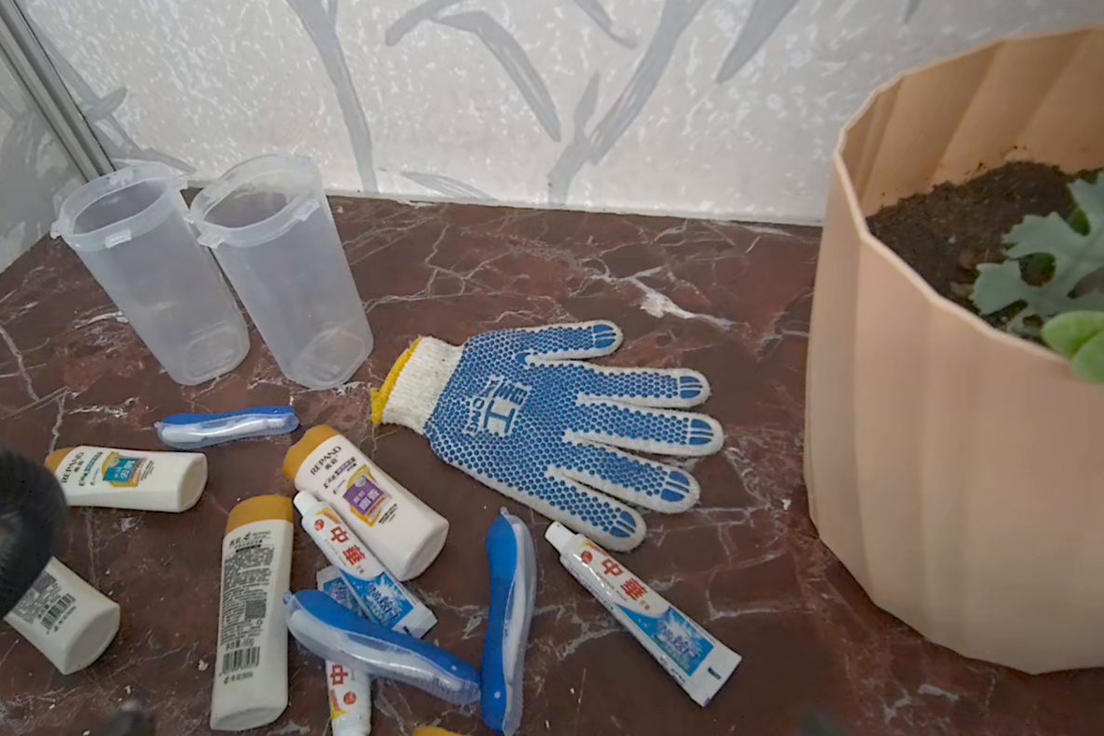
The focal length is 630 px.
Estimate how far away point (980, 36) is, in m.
0.405
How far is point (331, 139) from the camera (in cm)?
65.4
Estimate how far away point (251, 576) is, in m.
0.349
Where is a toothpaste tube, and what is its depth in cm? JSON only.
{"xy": [701, 662], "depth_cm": 29.5}
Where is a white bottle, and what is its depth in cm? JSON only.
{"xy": [257, 533], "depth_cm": 36.9}
